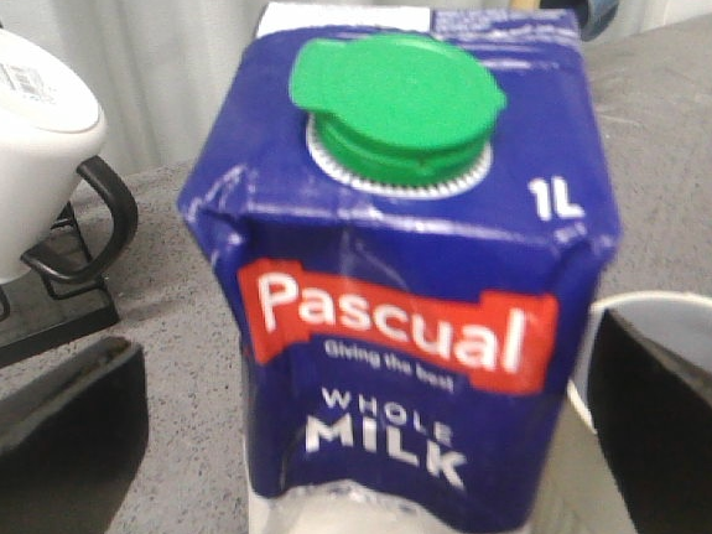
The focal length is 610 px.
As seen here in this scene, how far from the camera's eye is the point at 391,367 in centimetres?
10.1

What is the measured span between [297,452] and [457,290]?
5.3cm

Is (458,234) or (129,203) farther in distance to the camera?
(129,203)

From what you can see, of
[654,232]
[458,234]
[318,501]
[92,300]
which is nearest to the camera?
[458,234]

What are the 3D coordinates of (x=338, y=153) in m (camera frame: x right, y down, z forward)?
(-0.003, -0.017, 0.088)

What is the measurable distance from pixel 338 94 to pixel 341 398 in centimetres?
5.3

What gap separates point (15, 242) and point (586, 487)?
10.36 inches

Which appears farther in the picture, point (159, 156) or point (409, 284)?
point (159, 156)

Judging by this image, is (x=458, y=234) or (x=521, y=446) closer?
(x=458, y=234)

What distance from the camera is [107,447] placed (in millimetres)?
85

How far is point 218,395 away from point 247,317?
0.743 ft

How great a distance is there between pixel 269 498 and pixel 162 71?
0.433 meters

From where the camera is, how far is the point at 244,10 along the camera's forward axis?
48.4 cm

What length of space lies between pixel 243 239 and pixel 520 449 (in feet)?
0.203

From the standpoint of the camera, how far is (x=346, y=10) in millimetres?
125

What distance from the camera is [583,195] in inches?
3.39

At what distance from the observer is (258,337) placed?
101 millimetres

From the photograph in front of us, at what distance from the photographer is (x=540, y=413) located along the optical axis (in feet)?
0.339

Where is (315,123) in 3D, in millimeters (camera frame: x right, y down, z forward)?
(-6, -23, 95)

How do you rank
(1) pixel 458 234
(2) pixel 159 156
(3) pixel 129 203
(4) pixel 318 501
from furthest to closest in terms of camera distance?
1. (2) pixel 159 156
2. (3) pixel 129 203
3. (4) pixel 318 501
4. (1) pixel 458 234

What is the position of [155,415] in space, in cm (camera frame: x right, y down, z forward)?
(-9.7, 7.2, 30.3)

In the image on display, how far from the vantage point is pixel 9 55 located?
0.900 feet

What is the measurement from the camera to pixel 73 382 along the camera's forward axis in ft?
0.264
